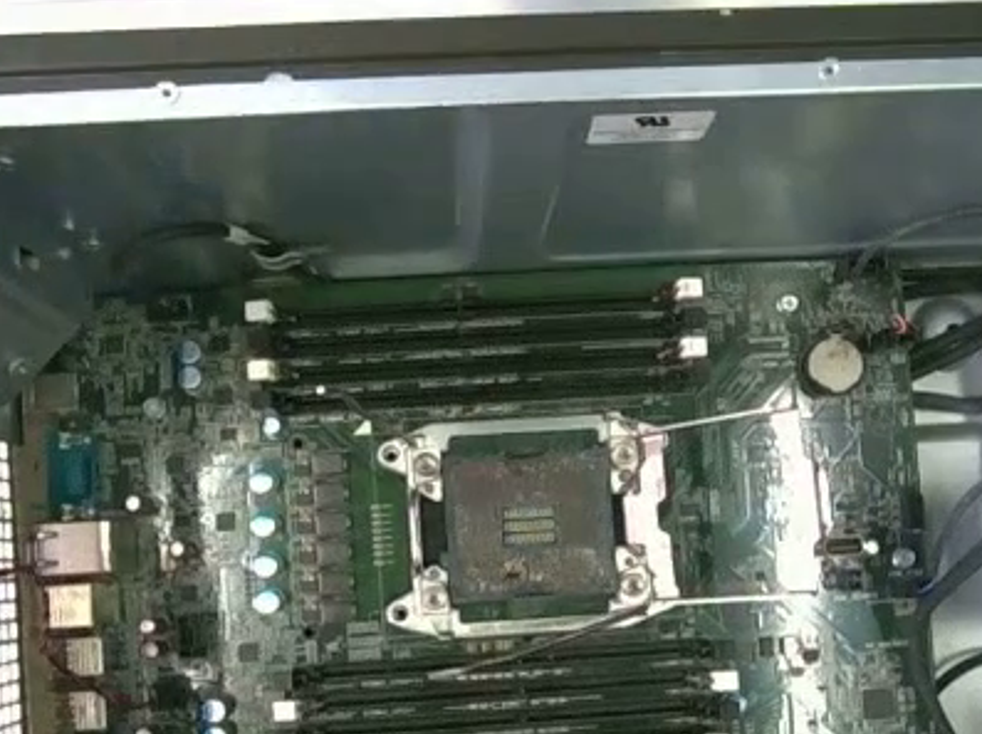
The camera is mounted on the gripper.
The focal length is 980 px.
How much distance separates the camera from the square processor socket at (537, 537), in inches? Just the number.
13.7
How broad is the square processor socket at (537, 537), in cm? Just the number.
8.8
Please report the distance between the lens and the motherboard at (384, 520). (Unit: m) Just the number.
0.348
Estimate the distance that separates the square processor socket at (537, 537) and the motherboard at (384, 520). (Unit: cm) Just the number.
5.5
